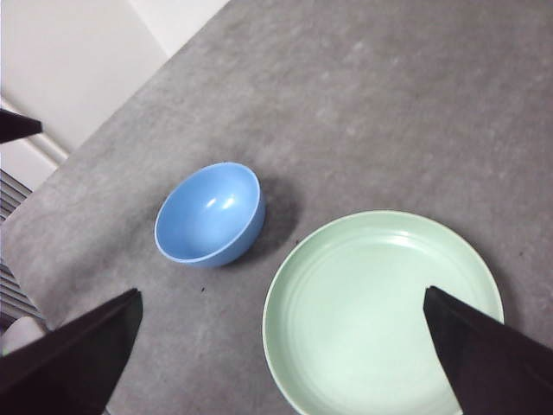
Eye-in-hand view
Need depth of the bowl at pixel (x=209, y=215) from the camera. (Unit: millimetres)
498 mm.
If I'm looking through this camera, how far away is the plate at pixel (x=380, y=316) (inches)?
13.6 in.
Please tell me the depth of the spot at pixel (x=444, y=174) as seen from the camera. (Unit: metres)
0.410 m.
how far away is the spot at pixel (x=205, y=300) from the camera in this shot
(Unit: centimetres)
43.7 cm.
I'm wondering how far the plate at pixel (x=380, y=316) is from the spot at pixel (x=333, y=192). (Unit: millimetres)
159 mm.
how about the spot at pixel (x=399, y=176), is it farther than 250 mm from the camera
Yes.
